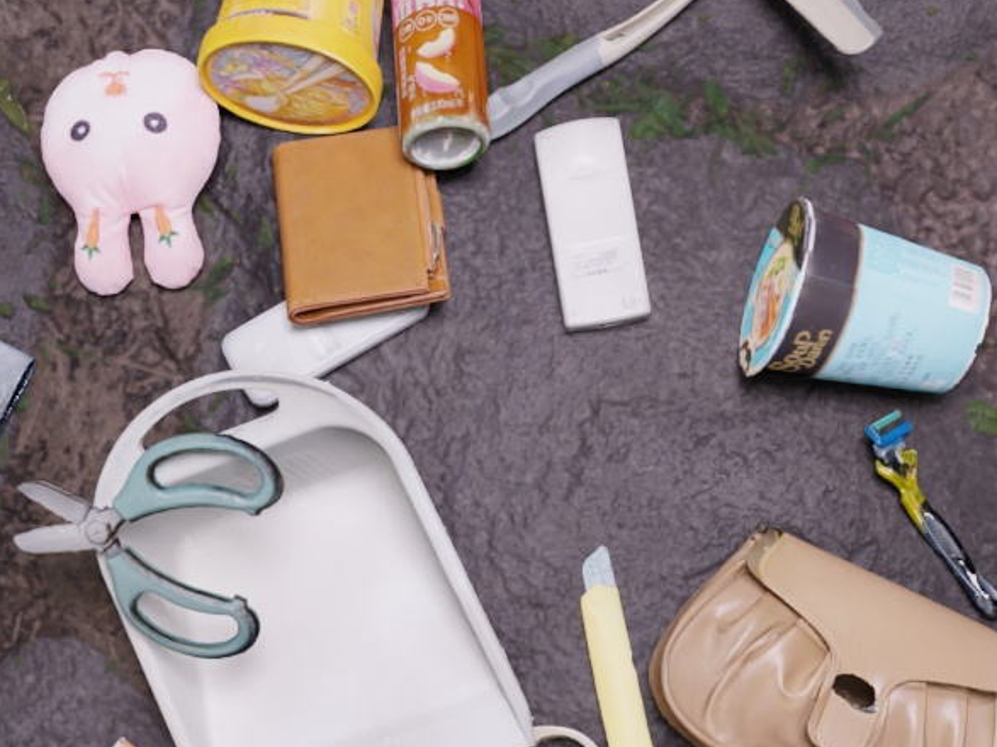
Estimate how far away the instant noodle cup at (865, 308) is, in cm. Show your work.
Edge pixels: (746, 296), (991, 296)
Real size ≈ 14.9 cm
Size in pixels = 991 − 746 = 245 px
Focal length ≈ 1560 px
Depth = focal length × real size / size in pixels = 1560 × 14.9 / 245 = 94.9 cm
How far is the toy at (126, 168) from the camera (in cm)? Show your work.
Edge pixels: (119, 50), (119, 293)
Real size ≈ 16.3 cm
Size in pixels = 293 − 50 = 243 px
Depth = focal length × real size / size in pixels = 1560 × 16.3 / 243 = 104.6 cm
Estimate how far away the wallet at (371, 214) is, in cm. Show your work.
Edge pixels: (345, 133), (371, 315)
Real size ≈ 11.9 cm
Size in pixels = √((371 − 345)² + (315 − 133)²) = 184 px
Depth = focal length × real size / size in pixels = 1560 × 11.9 / 184 = 100.9 cm
